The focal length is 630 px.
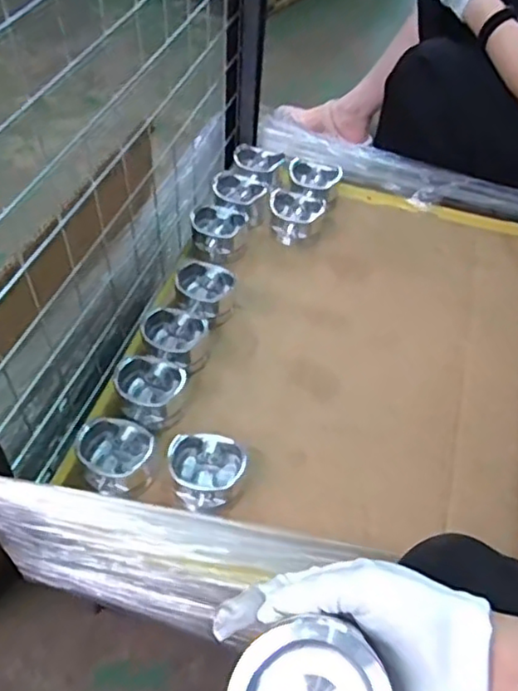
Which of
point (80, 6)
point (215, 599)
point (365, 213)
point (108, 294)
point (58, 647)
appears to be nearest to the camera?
point (215, 599)

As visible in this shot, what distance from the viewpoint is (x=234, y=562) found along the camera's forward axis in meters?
0.527

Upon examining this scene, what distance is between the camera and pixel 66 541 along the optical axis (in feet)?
1.890

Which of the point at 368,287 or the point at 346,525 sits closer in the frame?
the point at 346,525

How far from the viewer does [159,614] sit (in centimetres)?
64.3

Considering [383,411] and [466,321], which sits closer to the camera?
[383,411]

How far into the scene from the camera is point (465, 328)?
80.8cm

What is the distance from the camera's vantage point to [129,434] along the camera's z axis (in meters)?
0.644

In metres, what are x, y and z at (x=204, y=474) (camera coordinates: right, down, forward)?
(-0.052, 0.126, 0.615)

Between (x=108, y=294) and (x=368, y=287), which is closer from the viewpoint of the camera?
(x=108, y=294)

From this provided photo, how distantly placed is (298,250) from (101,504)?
19.44 inches

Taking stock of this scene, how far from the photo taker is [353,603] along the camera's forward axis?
0.323m

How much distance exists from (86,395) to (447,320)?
45.7 cm

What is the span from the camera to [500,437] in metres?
0.712

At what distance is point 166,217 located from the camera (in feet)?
2.696

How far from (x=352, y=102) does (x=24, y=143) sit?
0.733 m

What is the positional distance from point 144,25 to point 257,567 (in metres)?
1.226

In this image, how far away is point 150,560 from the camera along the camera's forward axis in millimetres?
561

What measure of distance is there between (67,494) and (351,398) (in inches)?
13.66

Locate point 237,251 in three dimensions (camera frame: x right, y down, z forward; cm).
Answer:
(-2.8, -12.6, 85.4)

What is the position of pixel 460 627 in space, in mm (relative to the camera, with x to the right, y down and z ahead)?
(99, 139, 306)

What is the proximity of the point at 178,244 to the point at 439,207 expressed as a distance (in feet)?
1.334

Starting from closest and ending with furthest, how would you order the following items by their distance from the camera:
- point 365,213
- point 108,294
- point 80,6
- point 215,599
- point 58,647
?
1. point 215,599
2. point 108,294
3. point 58,647
4. point 365,213
5. point 80,6
